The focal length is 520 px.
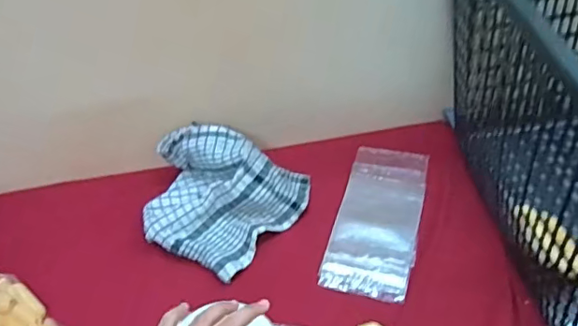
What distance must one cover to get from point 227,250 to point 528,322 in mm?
342

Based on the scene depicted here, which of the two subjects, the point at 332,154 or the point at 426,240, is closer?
the point at 426,240

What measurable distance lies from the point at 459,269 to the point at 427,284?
40 mm

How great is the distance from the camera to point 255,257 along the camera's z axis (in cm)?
63.9

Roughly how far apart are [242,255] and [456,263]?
251mm

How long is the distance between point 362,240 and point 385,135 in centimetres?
19.9

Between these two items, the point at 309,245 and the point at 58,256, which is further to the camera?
the point at 58,256

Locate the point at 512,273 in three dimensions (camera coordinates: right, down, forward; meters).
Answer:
(0.245, 0.120, 0.572)

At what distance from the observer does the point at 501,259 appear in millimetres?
583

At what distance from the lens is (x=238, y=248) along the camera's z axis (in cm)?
64.1

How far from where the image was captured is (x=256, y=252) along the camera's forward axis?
25.26 inches

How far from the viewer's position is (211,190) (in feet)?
2.18

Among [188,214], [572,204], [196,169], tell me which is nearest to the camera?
[572,204]

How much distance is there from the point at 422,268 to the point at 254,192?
21.9 cm

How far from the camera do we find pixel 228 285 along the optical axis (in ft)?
2.02

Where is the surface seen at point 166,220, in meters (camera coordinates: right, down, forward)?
(-0.153, 0.071, 0.649)

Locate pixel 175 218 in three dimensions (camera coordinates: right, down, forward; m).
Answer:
(-0.141, 0.069, 0.649)

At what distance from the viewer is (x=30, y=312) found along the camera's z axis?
589mm

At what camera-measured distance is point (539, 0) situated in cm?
61.8

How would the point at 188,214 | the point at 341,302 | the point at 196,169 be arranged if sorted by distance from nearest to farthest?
1. the point at 341,302
2. the point at 188,214
3. the point at 196,169

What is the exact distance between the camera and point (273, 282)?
617 millimetres

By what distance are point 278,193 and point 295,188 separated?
0.126 ft

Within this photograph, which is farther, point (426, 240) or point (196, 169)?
point (196, 169)
